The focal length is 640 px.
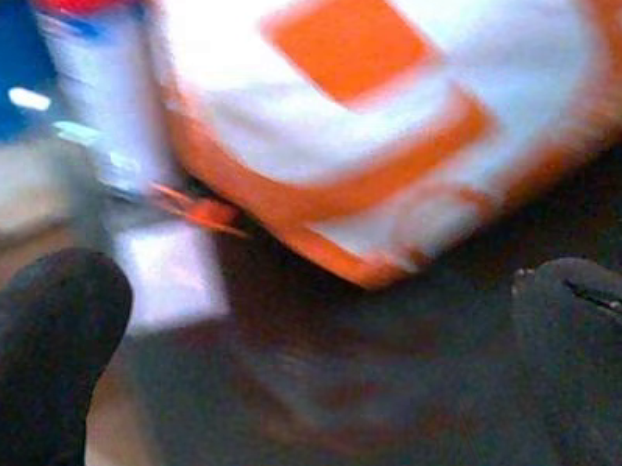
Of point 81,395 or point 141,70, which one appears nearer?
point 81,395

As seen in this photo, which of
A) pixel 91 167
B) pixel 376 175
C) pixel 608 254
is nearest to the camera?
pixel 376 175

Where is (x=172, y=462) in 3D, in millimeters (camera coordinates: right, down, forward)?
(-73, 121, 329)

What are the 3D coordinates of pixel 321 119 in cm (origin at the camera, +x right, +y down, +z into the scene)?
(0.4, -5.0, 28.2)

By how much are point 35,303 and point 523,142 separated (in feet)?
0.99

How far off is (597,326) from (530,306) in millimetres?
18

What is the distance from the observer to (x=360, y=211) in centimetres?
32.5

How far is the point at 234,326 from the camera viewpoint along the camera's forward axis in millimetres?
375

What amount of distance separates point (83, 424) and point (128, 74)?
30.8 cm

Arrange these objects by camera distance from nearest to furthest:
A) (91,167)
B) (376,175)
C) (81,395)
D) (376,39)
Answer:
(81,395), (376,39), (376,175), (91,167)

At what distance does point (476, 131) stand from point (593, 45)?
6.7cm

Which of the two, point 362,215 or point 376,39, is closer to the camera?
point 376,39

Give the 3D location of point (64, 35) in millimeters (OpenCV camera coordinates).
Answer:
(-137, -110, 345)

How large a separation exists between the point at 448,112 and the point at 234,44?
10.3 cm

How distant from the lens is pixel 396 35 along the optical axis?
26.1 centimetres

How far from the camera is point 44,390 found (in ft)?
0.23

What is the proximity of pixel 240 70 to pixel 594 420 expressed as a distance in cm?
21.9

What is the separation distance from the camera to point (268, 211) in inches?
13.23

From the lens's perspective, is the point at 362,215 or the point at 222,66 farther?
the point at 362,215

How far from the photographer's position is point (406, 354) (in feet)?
1.17

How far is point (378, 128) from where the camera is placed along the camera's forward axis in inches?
11.43

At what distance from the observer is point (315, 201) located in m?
0.32

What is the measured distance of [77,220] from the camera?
439mm
